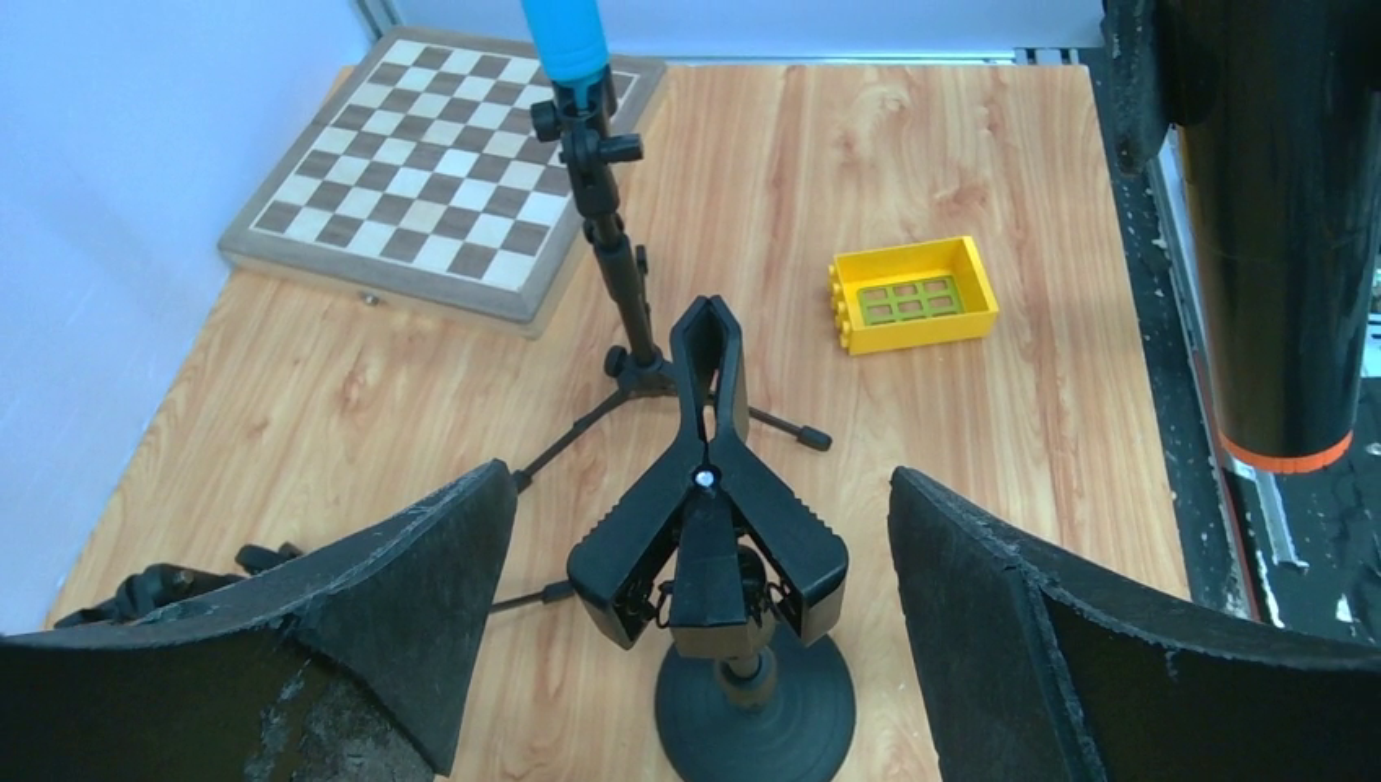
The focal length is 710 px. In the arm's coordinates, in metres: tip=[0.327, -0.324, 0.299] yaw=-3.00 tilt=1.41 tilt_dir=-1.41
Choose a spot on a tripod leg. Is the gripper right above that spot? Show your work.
Tripod leg: at (616, 398)
Spot straight below the gripper: (696, 479)
Gap right in the image ~ -0.092 m
Gap up in the image ~ 0.169 m
Image right, in the arm's axes = (cos(yaw), sin(yaw)) = (cos(-3.00), sin(-3.00)) = (-0.990, -0.141)
Image up, in the arm's axes = (-sin(yaw), cos(yaw)) = (0.141, -0.990)
Move = gap right * image right + gap up * image up = -0.092 * (-0.990, -0.141) + 0.169 * (0.141, -0.990) = (0.115, -0.154) m
Goal = tip + move = (0.327, -0.324) + (0.115, -0.154) = (0.442, -0.478) m
Distance to move = sqrt(0.115**2 + (-0.154)**2) = 0.192 m
Lined up (within 0.02 m)? 0.192 >= 0.02, so no
